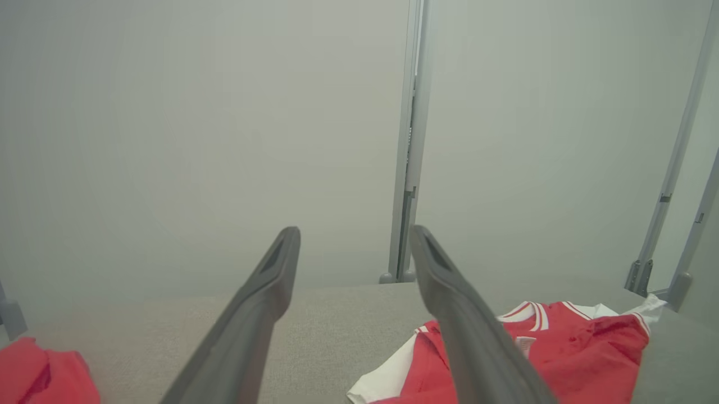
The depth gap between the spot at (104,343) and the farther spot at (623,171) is 553mm.
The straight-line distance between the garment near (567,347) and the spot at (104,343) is 563mm.
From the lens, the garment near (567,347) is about 315mm away.
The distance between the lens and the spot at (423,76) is 684mm.
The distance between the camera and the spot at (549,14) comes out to 687mm.
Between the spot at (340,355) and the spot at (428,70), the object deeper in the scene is the spot at (428,70).
